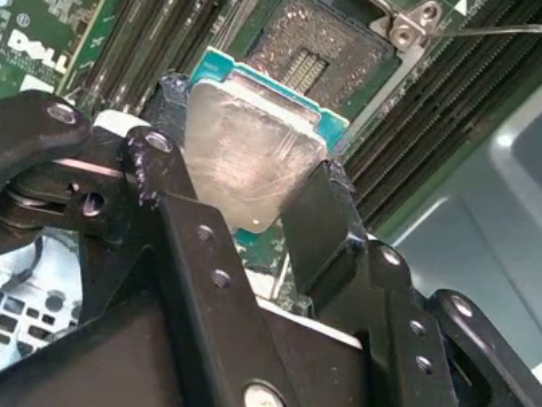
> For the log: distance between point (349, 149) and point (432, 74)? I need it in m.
About 0.048 metres.
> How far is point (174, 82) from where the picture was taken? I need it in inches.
Approximately 5.4 inches.
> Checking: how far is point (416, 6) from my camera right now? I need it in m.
Looks like 0.213 metres.
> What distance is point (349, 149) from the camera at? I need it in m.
It's roughly 0.251 metres from the lens.
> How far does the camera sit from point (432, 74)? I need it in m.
Somewhere near 0.228 metres.
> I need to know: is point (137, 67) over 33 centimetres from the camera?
no
